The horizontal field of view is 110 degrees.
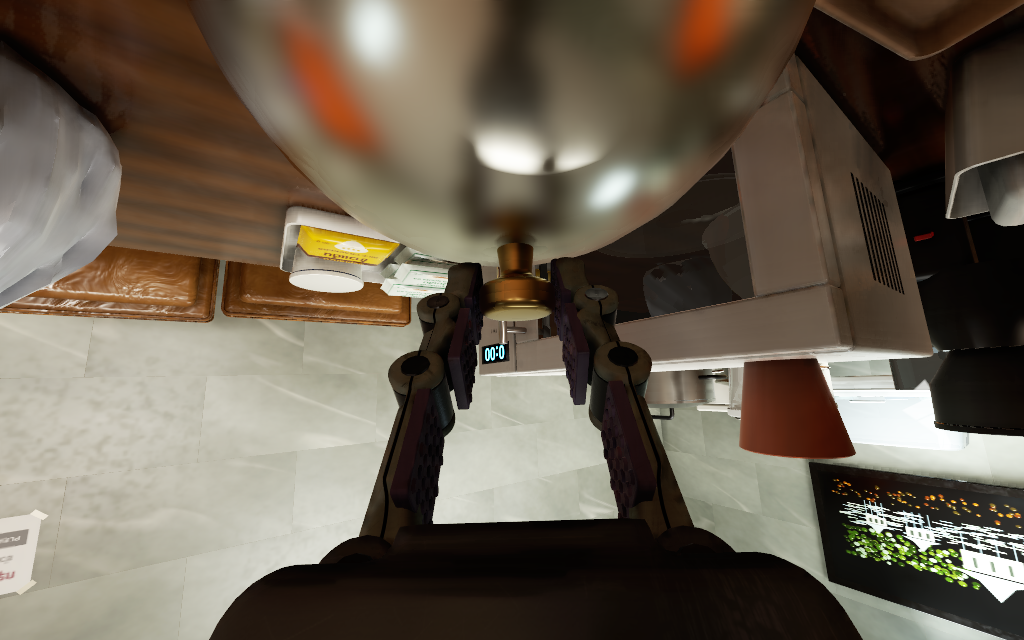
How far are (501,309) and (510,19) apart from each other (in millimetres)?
81

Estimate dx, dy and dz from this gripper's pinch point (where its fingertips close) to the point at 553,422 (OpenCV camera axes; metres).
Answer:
(0.248, 0.622, 2.029)

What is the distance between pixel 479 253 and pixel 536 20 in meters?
0.084

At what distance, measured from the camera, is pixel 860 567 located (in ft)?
5.844

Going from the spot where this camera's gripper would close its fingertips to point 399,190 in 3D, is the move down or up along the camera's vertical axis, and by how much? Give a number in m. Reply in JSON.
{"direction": "up", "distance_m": 0.037}

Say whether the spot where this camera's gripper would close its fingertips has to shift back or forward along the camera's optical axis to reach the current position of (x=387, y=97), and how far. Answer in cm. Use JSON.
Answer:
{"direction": "back", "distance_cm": 4.7}

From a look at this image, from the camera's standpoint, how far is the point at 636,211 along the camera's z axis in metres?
0.139

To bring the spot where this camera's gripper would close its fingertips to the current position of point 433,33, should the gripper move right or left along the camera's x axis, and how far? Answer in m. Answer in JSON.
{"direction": "left", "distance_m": 0.020}

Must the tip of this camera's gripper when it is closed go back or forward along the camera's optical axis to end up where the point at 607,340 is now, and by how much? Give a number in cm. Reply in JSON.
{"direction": "back", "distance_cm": 3.5}

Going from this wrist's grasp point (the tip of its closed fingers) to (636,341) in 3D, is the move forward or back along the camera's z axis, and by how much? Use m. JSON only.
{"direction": "forward", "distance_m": 0.219}

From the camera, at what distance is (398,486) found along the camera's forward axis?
7.0 cm

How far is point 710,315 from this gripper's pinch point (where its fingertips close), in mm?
229

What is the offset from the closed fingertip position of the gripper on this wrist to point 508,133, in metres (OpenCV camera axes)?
(-0.003, -0.045, -0.044)

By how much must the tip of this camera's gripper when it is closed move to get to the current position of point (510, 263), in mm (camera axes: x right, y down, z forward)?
(-3, -17, -1)

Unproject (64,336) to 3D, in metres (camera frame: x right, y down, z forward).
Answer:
(-1.410, 0.052, 1.136)

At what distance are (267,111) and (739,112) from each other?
15.5 cm

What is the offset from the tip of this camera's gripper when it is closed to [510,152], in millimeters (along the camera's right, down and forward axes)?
(-3, -42, -39)

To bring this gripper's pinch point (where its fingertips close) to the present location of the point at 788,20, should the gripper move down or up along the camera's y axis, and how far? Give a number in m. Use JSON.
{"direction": "up", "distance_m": 0.081}

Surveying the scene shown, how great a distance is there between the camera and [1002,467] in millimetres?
1476

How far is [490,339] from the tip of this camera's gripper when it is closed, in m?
0.457
